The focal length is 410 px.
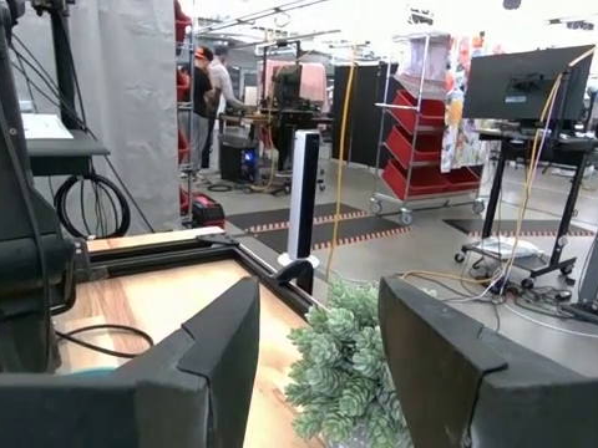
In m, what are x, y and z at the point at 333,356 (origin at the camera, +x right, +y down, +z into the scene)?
(0.022, 0.087, 0.266)

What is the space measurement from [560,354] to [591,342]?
0.947 ft

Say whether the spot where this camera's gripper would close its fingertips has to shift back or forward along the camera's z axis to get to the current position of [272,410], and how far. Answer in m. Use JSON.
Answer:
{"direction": "forward", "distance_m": 0.256}

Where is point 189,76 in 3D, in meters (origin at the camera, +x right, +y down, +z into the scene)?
(-0.638, -0.861, 2.321)

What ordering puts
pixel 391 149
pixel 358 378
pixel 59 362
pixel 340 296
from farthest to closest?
pixel 391 149 > pixel 59 362 > pixel 340 296 > pixel 358 378

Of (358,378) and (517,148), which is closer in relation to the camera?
(358,378)

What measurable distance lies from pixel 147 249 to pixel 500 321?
2302 mm

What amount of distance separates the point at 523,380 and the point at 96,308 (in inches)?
21.43

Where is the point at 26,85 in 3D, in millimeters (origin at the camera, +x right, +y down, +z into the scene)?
(-959, -489, 1362)

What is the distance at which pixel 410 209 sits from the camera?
427.1cm

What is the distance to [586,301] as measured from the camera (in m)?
2.588

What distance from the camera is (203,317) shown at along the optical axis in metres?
0.079

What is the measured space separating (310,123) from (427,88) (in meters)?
1.667

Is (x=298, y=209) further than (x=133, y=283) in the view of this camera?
Yes

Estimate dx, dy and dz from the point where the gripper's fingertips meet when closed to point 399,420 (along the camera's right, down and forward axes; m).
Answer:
(0.055, 0.100, 0.136)

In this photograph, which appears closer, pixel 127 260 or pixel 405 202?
pixel 127 260

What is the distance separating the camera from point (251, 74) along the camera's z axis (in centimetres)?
530.0

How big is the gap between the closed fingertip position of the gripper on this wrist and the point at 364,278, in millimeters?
2745

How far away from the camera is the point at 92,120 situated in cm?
196.0

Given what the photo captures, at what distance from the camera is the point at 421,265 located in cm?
310.0

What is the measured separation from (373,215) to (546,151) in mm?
1924

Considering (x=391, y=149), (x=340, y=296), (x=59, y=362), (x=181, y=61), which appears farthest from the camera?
(x=391, y=149)

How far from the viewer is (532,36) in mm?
4576

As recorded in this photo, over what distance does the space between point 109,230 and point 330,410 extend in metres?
1.351

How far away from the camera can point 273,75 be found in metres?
4.880

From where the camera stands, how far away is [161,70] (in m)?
2.110

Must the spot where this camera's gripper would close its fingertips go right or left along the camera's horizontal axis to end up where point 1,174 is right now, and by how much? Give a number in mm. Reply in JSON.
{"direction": "left", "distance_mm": 232}
